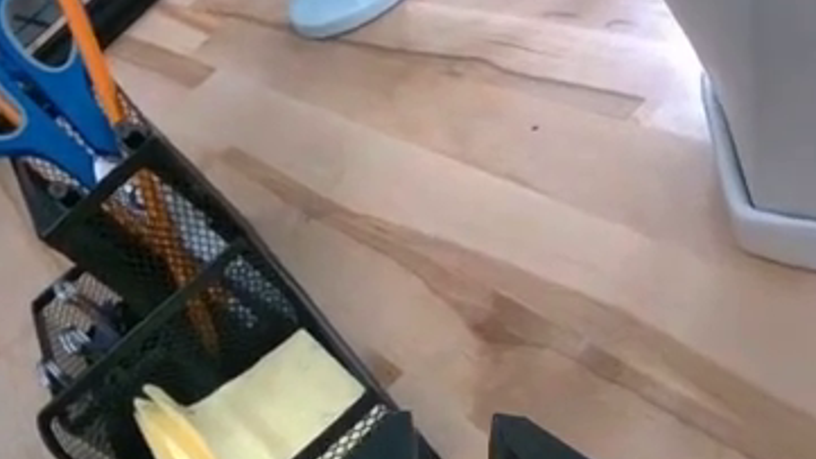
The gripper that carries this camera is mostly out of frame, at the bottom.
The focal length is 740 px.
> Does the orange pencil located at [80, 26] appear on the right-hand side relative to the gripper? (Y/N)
N.
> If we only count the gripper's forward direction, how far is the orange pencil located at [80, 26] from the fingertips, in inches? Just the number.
8.2
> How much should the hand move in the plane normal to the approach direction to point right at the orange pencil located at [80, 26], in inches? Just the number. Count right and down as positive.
-5.2, -2.5
